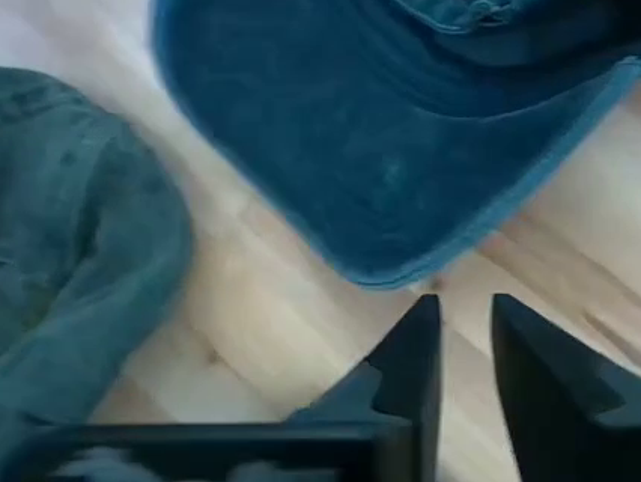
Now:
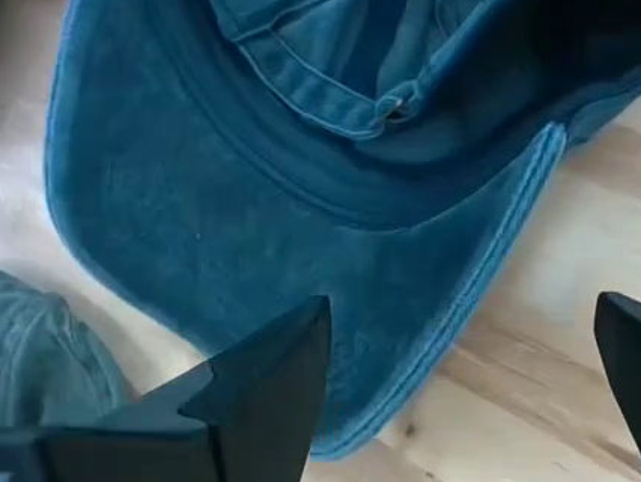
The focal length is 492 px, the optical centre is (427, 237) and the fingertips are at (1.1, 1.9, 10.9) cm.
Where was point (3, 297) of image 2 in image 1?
[73, 110]
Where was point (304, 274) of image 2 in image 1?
[372, 141]
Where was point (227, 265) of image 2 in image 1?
[301, 120]
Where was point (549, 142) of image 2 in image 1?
[629, 71]
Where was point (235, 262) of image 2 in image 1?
[308, 119]
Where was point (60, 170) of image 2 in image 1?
[169, 6]
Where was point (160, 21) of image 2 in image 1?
out of view
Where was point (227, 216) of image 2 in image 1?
[308, 76]
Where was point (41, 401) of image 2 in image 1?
[98, 209]
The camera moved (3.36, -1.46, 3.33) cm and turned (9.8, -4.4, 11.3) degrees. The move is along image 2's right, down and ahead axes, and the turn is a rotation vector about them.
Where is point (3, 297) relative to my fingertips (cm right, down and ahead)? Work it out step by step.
In image 1: (73, 110)
Lens distortion: small
With the camera's turn undone = (73, 110) rotated by (-9.8, 4.4, -11.3) degrees = (124, 263)
Shift in x = 124 − 3 = 121 px
Pixels from centre = 124 − 427 = -303 px
Depth = (focal length × move right − pixels from centre × move ahead) ÷ shift = (492 × 3.36 − (-303) × 3.33) ÷ 121 = (1653.12 − (-1008.99)) ÷ 121 = 2662.11 ÷ 121 = 22.0 cm
Right of the camera ≈ -19.3 cm
Down from the camera ≈ 2.7 cm
From the fingertips = (right, down, depth) − fingertips = (-19.3, 2.7, 22.0) − (1.1, 1.9, 10.9) = (-20.4, 0.8, 11.1) cm
Between the fingers? no
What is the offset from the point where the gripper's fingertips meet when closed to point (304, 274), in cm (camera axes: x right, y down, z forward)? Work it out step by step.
In image 1: (372, 141)
Lens distortion: small
With the camera's turn undone = (372, 141) rotated by (-9.8, 4.4, -11.3) degrees = (401, 235)
Shift in x = 401 − 304 = 97 px
Pixels from centre = 401 − 427 = -26 px
Depth = (focal length × move right − pixels from centre × move ahead) ÷ shift = (492 × 3.36 − (-26) × 3.33) ÷ 97 = (1653.12 − (-86.58)) ÷ 97 = 1739.7 ÷ 97 = 17.9 cm
Right of the camera = (x − centre x) × depth ÷ focal length = (304 − 427) × 17.9 ÷ 492 = -4.5 cm
Down from the camera = (y − centre y) × depth ÷ focal length = (274 − 237) × 17.9 ÷ 492 = 1.3 cm
From the fingertips = (right, down, depth) − fingertips = (-4.5, 1.3, 17.9) − (1.1, 1.9, 10.9) = (-5.6, -0.6, 7.0) cm
Between the fingers? no
